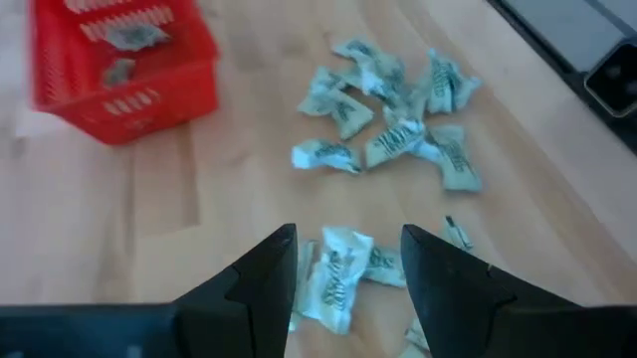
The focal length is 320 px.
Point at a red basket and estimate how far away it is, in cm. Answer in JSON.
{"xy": [166, 95], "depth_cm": 21.9}
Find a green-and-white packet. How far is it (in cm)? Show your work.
Location: (339, 268)
Edges: (323, 324), (350, 229)
Apparent span = √((350 - 323)² + (324 - 229)²) = 99 px
Physical span ≈ 5.6 cm
Distance from the camera = focal length × physical span / apparent span = 320 × 5.6 / 99 = 18.1 cm
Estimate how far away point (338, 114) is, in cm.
25.1
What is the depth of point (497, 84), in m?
0.276
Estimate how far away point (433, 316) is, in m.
0.083
